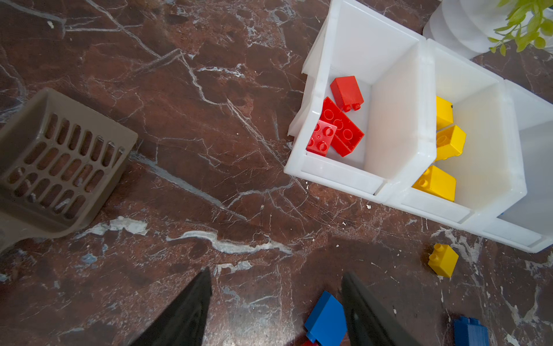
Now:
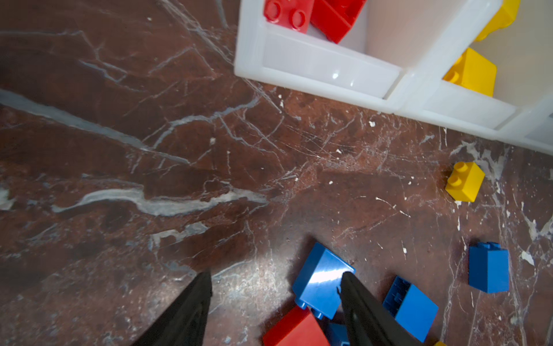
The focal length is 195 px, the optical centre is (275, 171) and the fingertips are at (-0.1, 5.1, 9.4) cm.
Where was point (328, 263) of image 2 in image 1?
[333, 307]
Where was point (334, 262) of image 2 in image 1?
[337, 307]
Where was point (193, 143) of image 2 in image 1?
[250, 207]
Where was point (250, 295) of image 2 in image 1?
[273, 323]
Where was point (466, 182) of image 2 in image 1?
[442, 259]
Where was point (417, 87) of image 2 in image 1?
[395, 191]
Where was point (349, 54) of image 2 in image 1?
[351, 169]
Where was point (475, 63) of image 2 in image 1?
[439, 176]
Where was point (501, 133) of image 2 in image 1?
[464, 226]
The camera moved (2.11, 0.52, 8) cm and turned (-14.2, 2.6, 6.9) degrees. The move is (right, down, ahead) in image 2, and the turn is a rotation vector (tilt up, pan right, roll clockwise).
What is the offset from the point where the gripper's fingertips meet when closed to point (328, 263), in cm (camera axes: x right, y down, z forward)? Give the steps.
Match in image 1: (333, 307)
Lens distortion: small, but non-square pixels can throw off triangulation
Depth ≈ 14.4 cm
Right of the camera ≈ 3.9 cm
Down from the camera ≈ 6.3 cm
From the fingertips = (right, down, depth) - fingertips = (3.9, 6.3, 14.4) - (-0.1, 5.1, 9.4) = (4.0, 1.2, 5.0) cm
Between the fingers? no
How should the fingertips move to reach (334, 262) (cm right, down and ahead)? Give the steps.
Match in image 1: (337, 307)
Lens distortion: small, but non-square pixels can throw off triangulation
Depth ≈ 14.5 cm
Right of the camera ≈ 4.4 cm
Down from the camera ≈ 6.3 cm
From the fingertips = (right, down, depth) - fingertips = (4.4, 6.3, 14.5) - (-0.1, 5.1, 9.4) = (4.5, 1.2, 5.1) cm
Between the fingers? no
